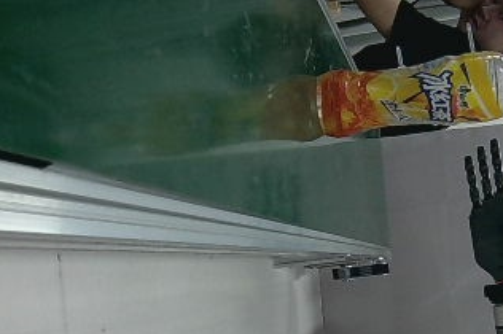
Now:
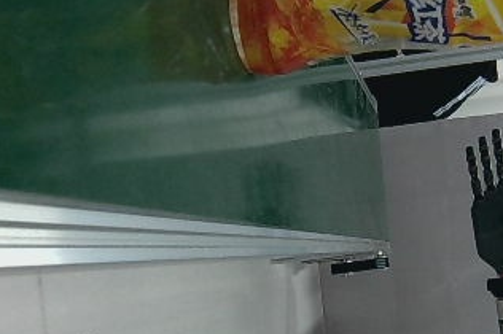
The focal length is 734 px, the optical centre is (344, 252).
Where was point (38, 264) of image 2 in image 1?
[98, 237]
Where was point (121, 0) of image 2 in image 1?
[163, 6]
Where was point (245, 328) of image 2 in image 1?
[249, 329]
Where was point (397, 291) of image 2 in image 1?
[396, 298]
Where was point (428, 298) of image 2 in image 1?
[427, 304]
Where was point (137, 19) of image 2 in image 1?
[175, 24]
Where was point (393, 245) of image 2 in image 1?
[394, 251]
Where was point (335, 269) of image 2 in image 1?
[336, 275]
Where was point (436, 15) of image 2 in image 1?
moved
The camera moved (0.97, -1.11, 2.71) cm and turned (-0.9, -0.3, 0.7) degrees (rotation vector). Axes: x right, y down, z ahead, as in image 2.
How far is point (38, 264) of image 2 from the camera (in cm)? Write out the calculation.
Same point in image 1: (98, 237)
Lens distortion: small
Without the rotation = (98, 237) rotated by (0.9, 0.3, -0.7) degrees = (102, 228)
Parallax in x = 102 - 38 = 64 px
Pixels from centre = 102 - 344 = -242 px
Depth = (focal length * move right - pixels from centre * move ahead) / parallax = (734 * 0.97 - (-242) * 2.71) / 64 = (711.98 - (-655.82)) / 64 = 1367.8 / 64 = 21.4 cm
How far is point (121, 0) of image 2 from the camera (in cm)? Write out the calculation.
Same point in image 1: (163, 6)
Lens distortion: small
Without the rotation = (163, 6) rotated by (0.9, 0.3, -0.7) degrees = (163, -4)
Parallax in x = 163 - 121 = 42 px
Pixels from centre = 163 - 344 = -181 px
Depth = (focal length * move right - pixels from centre * move ahead) / parallax = (734 * 0.97 - (-181) * 2.71) / 42 = (711.98 - (-490.51)) / 42 = 1202.49 / 42 = 28.6 cm
